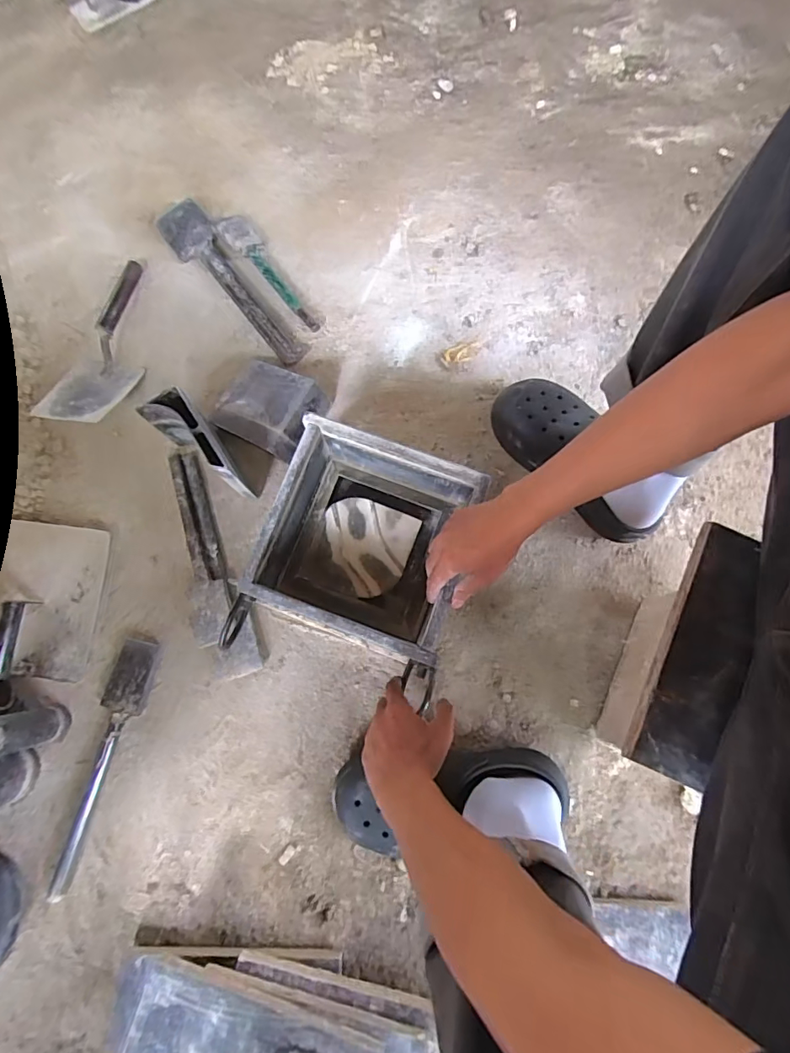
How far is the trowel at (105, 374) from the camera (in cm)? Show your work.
Opposite edges: (140, 262), (38, 418)
True size across the line of sight ≈ 27.7 cm
Size in pixels = √((140 - 38)² + (418 - 262)²) = 186 px
Focal length ≈ 480 px
Distance from the camera = focal length · true size / size in pixels = 480 · 27.7 / 186 = 71.5 cm
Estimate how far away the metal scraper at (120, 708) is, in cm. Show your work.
Opposite edges: (145, 637), (56, 902)
True size across the line of sight ≈ 35.9 cm
Size in pixels = √((145 - 56)² + (902 - 637)²) = 280 px
Distance from the camera = focal length · true size / size in pixels = 480 · 35.9 / 280 = 61.5 cm
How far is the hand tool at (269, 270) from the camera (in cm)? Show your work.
Opposite edges: (219, 219), (321, 326)
True size across the line of sight ≈ 22.8 cm
Size in pixels = √((321 - 219)² + (326 - 219)²) = 148 px
Distance from the camera = focal length · true size / size in pixels = 480 · 22.8 / 148 = 73.9 cm
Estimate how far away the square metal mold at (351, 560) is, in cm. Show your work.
Opposite edges: (306, 416), (232, 642)
True size across the line of sight ≈ 29.8 cm
Size in pixels = √((306 - 232)² + (642 - 416)²) = 238 px
Distance from the camera = focal length · true size / size in pixels = 480 · 29.8 / 238 = 60.1 cm
